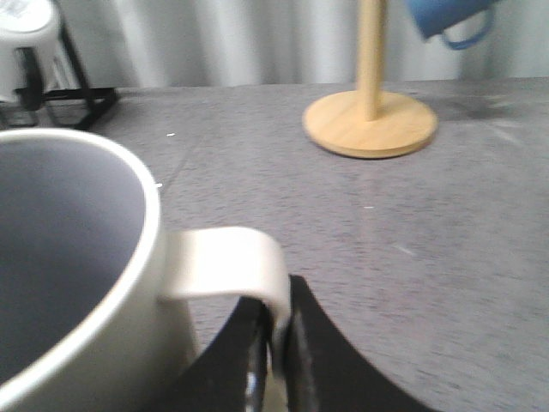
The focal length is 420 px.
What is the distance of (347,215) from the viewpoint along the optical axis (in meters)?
0.318

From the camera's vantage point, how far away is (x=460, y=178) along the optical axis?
1.132ft

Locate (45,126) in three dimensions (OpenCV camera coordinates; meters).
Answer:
(-0.258, -0.079, 0.486)

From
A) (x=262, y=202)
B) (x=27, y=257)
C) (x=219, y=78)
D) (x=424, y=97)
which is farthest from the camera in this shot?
(x=219, y=78)

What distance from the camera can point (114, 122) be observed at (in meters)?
0.492

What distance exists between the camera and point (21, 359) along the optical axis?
4.96 inches

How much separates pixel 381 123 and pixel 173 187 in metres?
0.206

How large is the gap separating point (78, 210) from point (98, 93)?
47.9cm

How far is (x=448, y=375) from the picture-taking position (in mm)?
211

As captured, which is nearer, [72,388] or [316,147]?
[72,388]

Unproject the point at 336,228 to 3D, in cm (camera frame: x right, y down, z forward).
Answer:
(4.7, 2.4, 30.7)

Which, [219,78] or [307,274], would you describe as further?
[219,78]

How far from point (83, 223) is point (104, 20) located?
529mm

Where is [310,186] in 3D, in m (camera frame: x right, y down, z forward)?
(0.032, -0.008, 0.354)

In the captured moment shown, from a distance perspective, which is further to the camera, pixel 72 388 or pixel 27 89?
pixel 27 89

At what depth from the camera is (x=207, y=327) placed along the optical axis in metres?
0.246

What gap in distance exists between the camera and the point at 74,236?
11.8 cm

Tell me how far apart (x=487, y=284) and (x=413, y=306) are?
0.162ft

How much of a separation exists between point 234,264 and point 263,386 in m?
0.028

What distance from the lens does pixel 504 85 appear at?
48.4 cm

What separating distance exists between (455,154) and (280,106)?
0.671 ft

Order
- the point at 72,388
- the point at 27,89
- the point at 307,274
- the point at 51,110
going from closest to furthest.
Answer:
the point at 72,388 → the point at 307,274 → the point at 27,89 → the point at 51,110

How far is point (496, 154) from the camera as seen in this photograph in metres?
0.369
